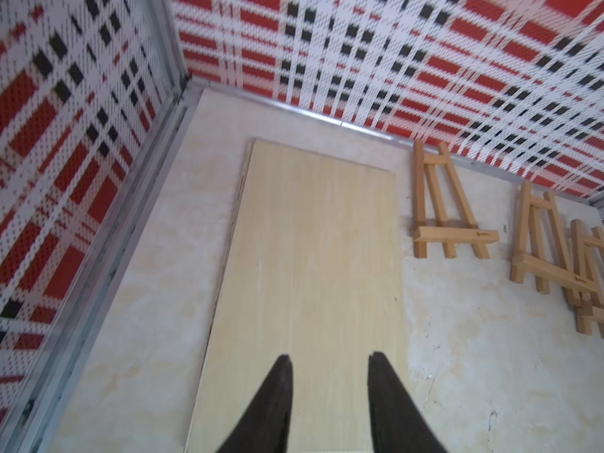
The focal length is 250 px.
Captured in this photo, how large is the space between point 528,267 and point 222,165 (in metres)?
0.657

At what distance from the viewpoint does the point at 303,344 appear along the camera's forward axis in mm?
385

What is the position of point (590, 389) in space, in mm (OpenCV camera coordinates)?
(575, 306, 447)

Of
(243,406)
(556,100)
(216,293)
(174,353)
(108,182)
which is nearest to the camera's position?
(243,406)

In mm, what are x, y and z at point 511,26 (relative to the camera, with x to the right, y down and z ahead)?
(365, -327, 401)

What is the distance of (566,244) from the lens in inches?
22.92

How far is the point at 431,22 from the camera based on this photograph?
42.1cm

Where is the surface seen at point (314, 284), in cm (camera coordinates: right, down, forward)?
(2.3, 8.9, 42.2)

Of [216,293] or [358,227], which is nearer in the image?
[216,293]

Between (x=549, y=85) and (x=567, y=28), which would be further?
(x=549, y=85)

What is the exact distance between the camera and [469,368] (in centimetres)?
42.6

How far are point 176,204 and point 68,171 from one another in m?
0.131

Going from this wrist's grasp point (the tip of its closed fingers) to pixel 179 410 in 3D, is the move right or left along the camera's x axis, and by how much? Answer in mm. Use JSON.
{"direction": "left", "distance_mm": 166}

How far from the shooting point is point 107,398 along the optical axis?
34.2 cm

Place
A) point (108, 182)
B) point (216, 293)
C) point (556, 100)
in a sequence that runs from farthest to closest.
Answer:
point (556, 100), point (108, 182), point (216, 293)

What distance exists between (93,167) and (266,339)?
0.357 meters

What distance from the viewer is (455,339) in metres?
0.442

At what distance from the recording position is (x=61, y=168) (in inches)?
14.41

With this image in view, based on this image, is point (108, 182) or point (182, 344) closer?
point (182, 344)

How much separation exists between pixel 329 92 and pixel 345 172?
19.9 centimetres

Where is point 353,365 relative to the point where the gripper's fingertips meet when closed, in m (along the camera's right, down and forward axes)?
(0.070, 0.150, 0.289)

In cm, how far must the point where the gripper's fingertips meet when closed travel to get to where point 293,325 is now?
31.2

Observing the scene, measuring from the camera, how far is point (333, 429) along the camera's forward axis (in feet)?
1.148

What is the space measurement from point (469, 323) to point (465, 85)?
1.524 feet

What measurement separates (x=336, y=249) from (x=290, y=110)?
34.0 centimetres

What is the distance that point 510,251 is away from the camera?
0.541 m

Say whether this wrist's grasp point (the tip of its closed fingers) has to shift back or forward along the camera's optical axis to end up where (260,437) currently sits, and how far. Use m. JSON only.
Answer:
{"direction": "back", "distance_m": 0.034}
